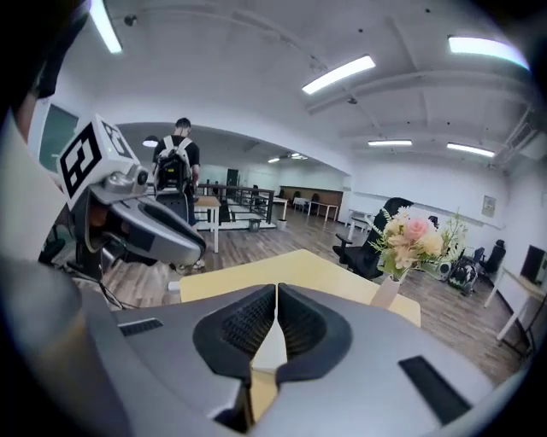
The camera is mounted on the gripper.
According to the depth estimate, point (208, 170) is 476cm from the camera.
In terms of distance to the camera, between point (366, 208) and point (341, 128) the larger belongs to point (366, 208).
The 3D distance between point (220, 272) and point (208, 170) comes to 552cm.
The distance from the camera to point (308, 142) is 336cm.
